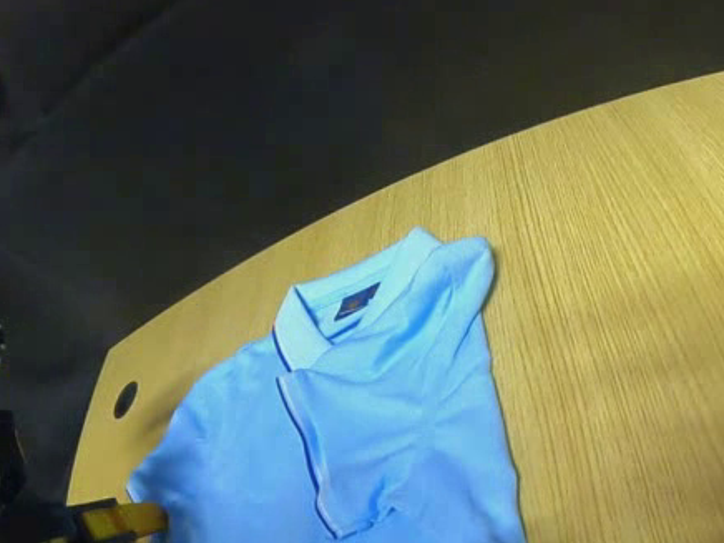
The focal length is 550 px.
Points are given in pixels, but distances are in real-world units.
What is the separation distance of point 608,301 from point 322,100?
33.4 centimetres

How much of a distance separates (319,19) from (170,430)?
1.391 ft

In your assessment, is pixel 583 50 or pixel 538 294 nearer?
pixel 538 294

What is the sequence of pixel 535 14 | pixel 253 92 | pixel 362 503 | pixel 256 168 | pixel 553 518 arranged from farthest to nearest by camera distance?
pixel 256 168 > pixel 253 92 > pixel 535 14 > pixel 362 503 > pixel 553 518

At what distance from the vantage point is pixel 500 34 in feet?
1.373

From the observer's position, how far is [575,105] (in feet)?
1.549

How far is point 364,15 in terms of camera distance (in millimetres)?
409

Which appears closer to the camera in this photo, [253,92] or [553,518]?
[553,518]

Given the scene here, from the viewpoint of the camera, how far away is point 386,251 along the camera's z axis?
0.451 meters

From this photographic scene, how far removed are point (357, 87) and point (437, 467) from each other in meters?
0.370

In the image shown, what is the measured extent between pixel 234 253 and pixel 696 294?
1.681ft

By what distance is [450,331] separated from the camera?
0.341 meters

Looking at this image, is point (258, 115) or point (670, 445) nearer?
point (670, 445)

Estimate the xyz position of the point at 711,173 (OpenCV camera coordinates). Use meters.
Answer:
(0.239, -0.091, 0.318)

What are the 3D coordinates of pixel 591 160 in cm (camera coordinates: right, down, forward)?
(18.1, -11.0, 40.7)

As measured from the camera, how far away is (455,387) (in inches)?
12.09

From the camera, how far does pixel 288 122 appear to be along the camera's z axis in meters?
0.497

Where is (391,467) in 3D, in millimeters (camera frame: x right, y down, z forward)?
(11, 125, 289)

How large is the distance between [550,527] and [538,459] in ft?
0.139

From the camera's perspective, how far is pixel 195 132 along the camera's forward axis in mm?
494

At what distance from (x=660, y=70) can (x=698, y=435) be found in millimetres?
404

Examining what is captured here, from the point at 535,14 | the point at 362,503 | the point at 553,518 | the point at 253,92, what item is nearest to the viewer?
the point at 553,518

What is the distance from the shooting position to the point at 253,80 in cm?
45.7
